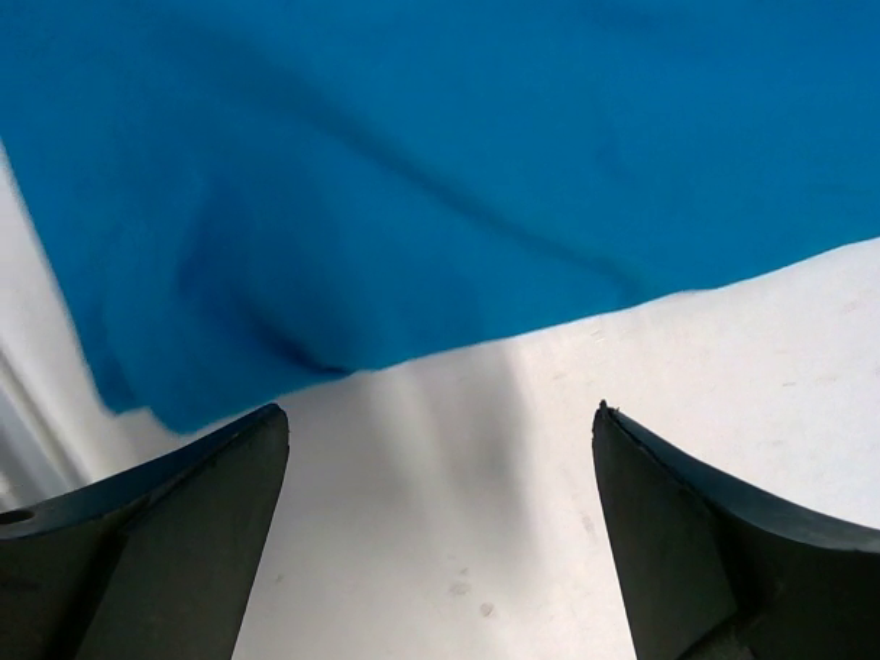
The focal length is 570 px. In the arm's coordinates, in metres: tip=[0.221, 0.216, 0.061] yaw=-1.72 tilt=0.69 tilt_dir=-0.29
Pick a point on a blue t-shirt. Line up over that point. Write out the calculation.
Blue t-shirt: at (434, 159)
Where the gripper would land: (429, 375)
Offset right in the image ≈ 0.000 m
Offset up in the image ≈ 0.071 m
Image right, in the arm's axes = (cos(yaw), sin(yaw)) = (cos(-1.72), sin(-1.72)) = (-0.149, -0.989)
Image up, in the arm's axes = (-sin(yaw), cos(yaw)) = (0.989, -0.149)
Move = offset right × image right + offset up × image up = 0.000 × (-0.149, -0.989) + 0.071 × (0.989, -0.149) = (0.070, -0.011) m
Goal = tip + move = (0.221, 0.216) + (0.070, -0.011) = (0.291, 0.205) m
Distance to move = √(0.070² + (-0.011)²) = 0.071 m
Lined up already (within 0.02 m)? 0.071 ≥ 0.02, so no
